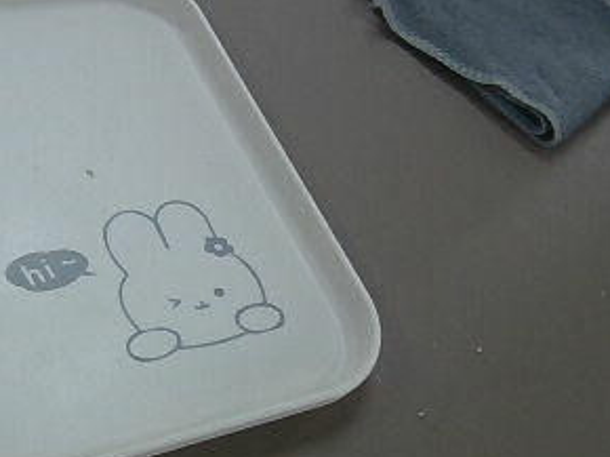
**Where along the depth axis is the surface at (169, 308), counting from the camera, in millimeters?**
336 mm

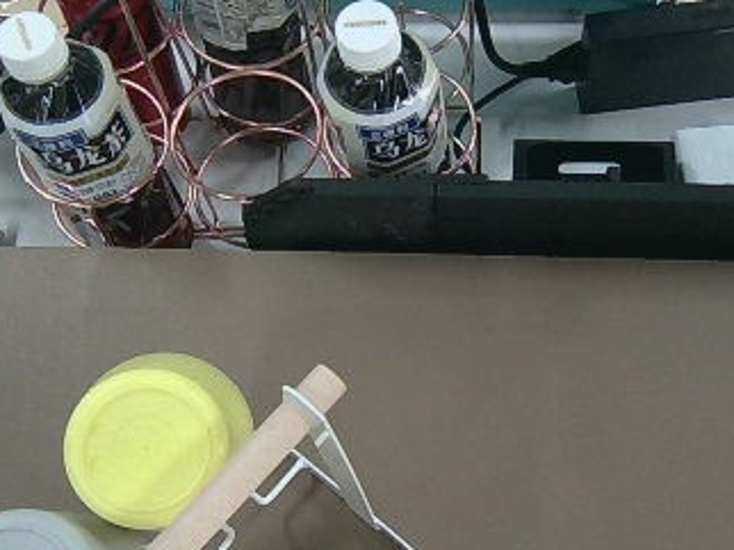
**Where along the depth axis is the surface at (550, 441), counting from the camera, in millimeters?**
526 mm

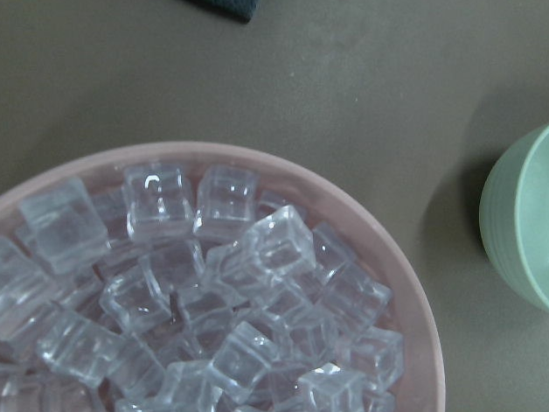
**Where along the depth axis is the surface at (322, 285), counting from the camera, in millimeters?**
169 mm

